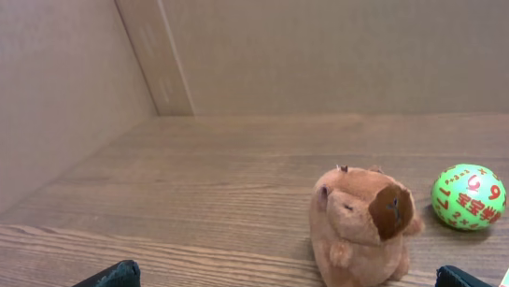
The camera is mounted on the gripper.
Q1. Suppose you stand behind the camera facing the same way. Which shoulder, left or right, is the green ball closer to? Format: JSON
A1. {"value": "right"}

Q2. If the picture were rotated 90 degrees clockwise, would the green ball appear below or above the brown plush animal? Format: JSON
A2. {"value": "below"}

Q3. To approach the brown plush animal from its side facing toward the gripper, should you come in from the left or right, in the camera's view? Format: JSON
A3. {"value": "left"}

